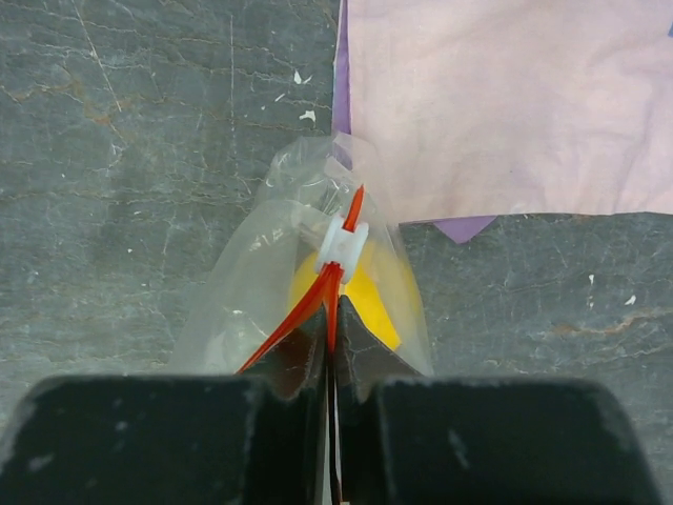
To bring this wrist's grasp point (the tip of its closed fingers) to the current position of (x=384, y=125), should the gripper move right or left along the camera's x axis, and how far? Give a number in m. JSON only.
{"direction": "right", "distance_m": 0.035}

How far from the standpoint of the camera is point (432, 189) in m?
0.296

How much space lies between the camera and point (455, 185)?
295 mm

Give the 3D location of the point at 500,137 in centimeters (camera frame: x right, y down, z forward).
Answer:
(11.7, -8.3, 29.1)

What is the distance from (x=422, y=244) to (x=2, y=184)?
28.7 cm

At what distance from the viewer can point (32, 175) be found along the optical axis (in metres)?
0.263

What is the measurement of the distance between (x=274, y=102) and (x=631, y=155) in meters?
0.267

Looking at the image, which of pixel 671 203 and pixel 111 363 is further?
pixel 671 203

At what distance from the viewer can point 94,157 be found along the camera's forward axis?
0.266 metres

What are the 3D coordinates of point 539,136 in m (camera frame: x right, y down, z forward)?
(0.147, -0.085, 0.294)

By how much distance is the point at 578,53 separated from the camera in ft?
0.906

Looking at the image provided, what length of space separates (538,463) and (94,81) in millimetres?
307

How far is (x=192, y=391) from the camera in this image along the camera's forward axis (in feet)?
0.110

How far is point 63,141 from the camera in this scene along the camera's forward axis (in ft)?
0.856

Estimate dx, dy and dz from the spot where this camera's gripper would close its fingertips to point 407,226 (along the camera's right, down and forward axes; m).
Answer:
(0.055, -0.037, 0.158)

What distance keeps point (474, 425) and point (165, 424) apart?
0.079 feet

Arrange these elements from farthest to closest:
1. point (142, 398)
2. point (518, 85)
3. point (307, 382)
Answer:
point (518, 85) > point (307, 382) > point (142, 398)

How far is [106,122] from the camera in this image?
26.2 cm

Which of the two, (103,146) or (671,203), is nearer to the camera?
(103,146)

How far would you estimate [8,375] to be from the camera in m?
0.290

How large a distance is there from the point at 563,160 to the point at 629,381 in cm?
22.4

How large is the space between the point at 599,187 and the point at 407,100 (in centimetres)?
16.5

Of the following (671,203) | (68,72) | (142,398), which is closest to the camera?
(142,398)

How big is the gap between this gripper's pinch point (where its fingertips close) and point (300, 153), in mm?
162

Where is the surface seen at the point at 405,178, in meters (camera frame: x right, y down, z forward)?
(0.049, -0.054, 0.293)

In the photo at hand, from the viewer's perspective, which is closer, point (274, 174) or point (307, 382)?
point (307, 382)

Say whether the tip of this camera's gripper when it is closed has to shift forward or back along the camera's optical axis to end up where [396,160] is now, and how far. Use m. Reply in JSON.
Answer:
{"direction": "forward", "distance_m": 0.140}
